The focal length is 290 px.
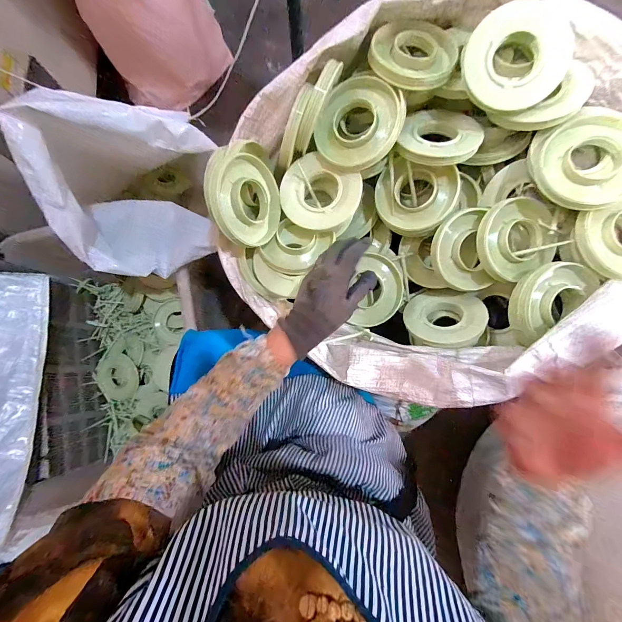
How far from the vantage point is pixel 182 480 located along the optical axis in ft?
0.973

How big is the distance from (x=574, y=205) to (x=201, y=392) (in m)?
0.574

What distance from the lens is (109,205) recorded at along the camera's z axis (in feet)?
2.277

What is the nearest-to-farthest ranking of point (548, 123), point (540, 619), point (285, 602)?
1. point (285, 602)
2. point (540, 619)
3. point (548, 123)

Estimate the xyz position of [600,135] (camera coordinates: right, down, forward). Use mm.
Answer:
(391, -236, 397)

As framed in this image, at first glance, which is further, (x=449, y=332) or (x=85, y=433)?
(x=85, y=433)

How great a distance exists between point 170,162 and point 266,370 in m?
0.888

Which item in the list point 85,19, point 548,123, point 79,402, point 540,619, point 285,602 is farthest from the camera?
point 85,19

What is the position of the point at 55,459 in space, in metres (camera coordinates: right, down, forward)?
(-0.589, 0.342, 0.680)

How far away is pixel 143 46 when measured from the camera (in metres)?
0.999

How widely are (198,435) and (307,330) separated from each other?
169mm

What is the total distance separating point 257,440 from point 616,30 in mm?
777

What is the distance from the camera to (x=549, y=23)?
15.15 inches

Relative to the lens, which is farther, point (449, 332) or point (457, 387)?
point (449, 332)

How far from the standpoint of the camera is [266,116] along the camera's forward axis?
471 millimetres

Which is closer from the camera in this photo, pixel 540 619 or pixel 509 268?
pixel 540 619

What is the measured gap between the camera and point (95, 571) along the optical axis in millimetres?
183

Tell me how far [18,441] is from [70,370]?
205mm

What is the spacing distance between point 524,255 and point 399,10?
0.407 metres

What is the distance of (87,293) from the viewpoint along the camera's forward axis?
2.871 ft

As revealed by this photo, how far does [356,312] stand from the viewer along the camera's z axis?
532 mm

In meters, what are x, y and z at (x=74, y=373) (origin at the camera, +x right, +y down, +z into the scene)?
(-0.628, 0.165, 0.780)

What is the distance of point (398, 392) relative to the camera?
436 millimetres
